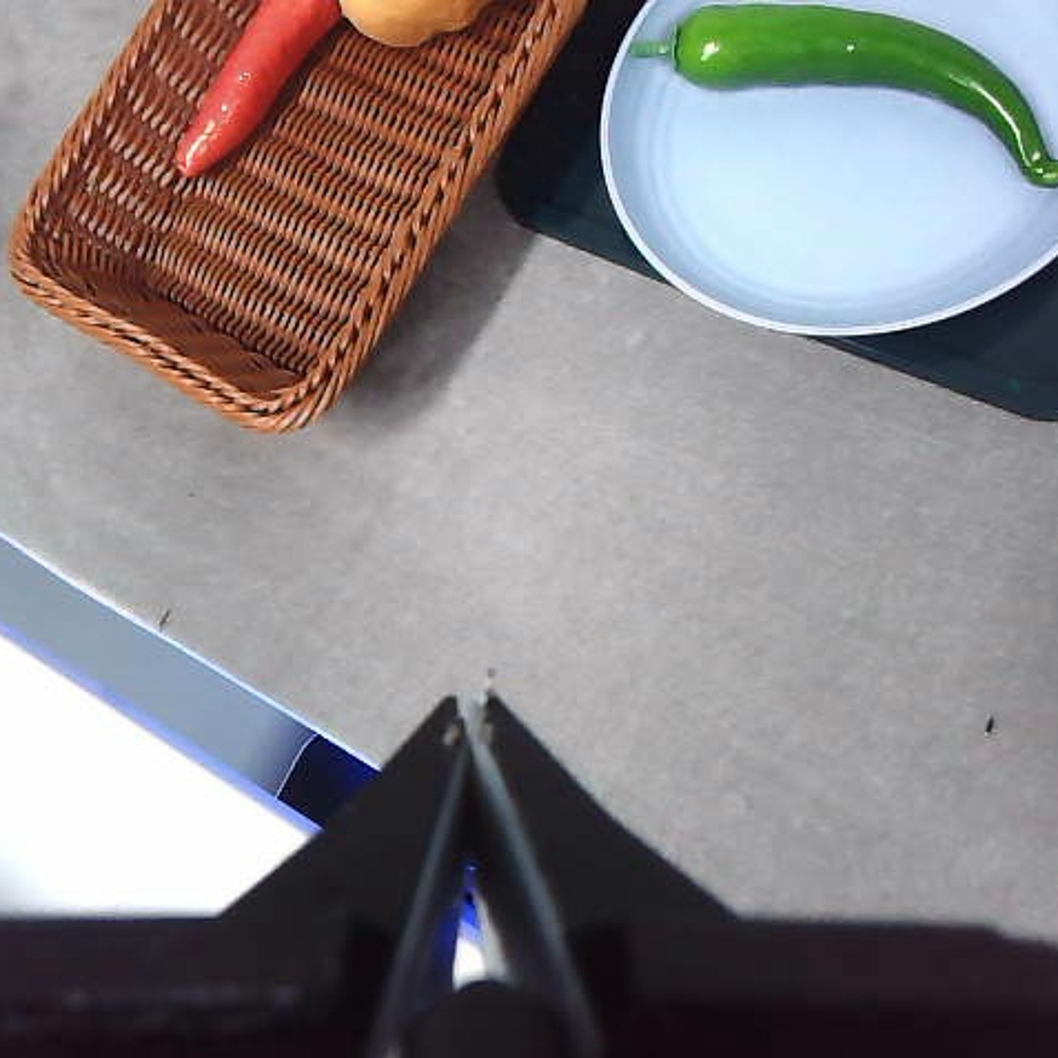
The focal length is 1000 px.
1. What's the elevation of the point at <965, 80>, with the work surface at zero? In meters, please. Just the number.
0.032
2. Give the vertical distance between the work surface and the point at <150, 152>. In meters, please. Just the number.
0.038
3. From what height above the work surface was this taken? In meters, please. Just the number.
0.399
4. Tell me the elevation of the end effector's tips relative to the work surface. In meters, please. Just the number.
0.277
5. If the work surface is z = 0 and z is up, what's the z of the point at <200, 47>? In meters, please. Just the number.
0.045
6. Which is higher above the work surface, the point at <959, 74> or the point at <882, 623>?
point at <959, 74>
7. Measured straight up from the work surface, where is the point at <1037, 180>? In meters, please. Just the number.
0.021
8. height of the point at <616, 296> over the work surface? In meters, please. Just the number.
0.000
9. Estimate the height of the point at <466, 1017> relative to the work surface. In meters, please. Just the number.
0.331
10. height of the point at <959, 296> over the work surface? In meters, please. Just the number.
0.026
